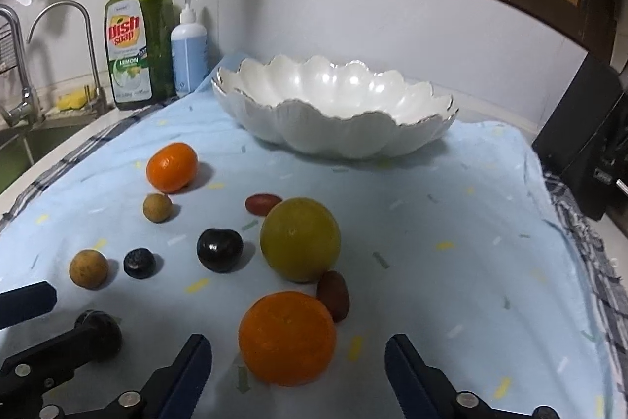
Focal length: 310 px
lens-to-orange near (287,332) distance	4.8 in
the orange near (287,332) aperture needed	1.7 in
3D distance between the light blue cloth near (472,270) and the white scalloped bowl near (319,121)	6.4 in
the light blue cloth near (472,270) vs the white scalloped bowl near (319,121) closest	the light blue cloth
